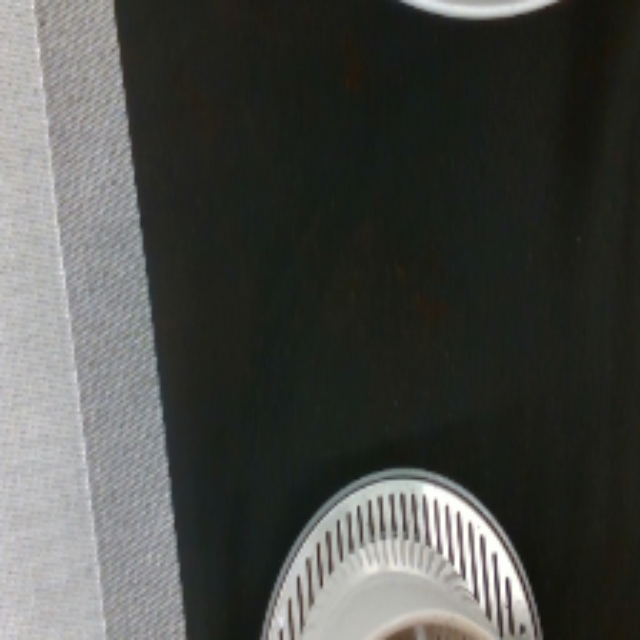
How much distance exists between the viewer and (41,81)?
37.8 centimetres

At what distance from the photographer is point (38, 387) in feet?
1.235

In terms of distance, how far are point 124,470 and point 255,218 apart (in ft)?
0.376

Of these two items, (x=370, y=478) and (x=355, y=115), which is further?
(x=355, y=115)

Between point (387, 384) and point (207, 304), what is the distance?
10.3 centimetres

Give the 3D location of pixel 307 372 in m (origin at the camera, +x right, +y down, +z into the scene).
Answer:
(-0.013, 0.019, 0.385)

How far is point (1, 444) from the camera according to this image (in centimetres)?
37.5

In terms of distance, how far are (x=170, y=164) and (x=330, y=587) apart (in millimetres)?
172

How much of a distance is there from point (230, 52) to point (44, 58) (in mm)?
98

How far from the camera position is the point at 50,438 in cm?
37.7

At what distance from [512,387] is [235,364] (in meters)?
0.154

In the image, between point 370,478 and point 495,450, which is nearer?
point 370,478

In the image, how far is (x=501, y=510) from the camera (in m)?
0.391

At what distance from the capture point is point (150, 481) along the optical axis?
1.245ft

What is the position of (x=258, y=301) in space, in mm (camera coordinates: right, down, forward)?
(-39, -7, 384)

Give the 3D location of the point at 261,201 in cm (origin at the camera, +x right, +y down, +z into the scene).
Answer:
(-3.8, -4.4, 38.4)

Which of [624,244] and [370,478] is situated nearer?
[370,478]

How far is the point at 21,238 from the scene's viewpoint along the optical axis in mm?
376

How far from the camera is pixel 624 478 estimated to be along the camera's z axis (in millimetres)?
395

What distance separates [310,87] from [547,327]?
0.522 ft

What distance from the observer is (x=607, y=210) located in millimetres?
396
